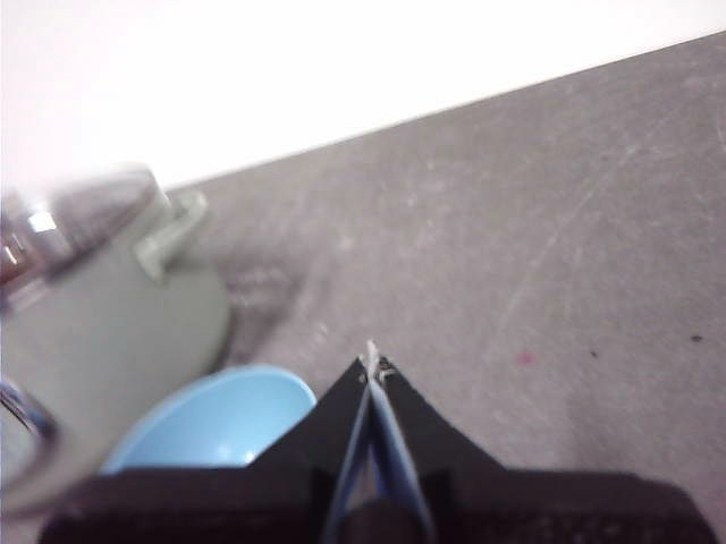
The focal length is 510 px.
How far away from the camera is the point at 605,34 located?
2.194 feet

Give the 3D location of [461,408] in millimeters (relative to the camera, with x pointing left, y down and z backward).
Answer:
(-51, 79, -292)

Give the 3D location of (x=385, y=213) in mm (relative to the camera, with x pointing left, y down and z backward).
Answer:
(-14, -60, -538)

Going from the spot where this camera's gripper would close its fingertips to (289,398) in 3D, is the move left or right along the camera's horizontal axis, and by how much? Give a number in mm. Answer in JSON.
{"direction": "left", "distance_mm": 45}

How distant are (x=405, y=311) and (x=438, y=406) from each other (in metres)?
0.100

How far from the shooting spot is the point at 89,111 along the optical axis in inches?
32.33

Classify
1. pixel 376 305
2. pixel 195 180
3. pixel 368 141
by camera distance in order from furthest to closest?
pixel 195 180, pixel 368 141, pixel 376 305

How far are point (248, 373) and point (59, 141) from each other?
774 mm

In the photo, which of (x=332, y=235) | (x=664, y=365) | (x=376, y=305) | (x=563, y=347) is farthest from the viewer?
(x=332, y=235)

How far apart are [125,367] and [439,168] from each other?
1.304ft

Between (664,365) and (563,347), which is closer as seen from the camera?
(664,365)

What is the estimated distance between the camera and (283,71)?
0.752 metres

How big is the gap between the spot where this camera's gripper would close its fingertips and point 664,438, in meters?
0.179

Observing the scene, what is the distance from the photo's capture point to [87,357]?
0.976 feet

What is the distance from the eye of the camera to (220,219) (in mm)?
685

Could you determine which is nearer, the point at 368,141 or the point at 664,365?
the point at 664,365

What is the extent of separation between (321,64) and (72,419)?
1.950 feet

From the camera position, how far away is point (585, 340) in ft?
0.994

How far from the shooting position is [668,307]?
303mm

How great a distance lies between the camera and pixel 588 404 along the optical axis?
0.267 metres

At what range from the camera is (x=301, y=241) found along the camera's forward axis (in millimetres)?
547

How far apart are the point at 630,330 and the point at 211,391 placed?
0.800ft

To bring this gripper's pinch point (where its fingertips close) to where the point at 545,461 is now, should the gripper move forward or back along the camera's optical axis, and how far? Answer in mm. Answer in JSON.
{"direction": "forward", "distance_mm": 115}

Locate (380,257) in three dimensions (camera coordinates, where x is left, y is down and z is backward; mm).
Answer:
(-8, -12, -464)

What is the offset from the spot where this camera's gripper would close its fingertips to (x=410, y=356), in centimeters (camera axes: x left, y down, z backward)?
(-2.5, 3.2, -20.9)

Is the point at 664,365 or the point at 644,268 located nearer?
the point at 664,365

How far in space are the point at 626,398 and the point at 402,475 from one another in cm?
21.9
